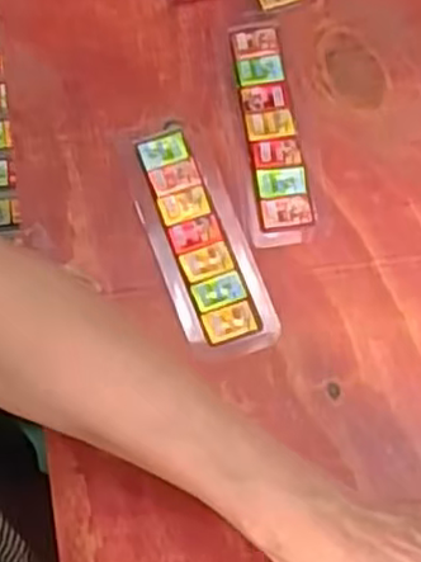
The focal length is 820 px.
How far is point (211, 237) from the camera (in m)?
0.424
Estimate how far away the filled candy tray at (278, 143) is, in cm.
44.2
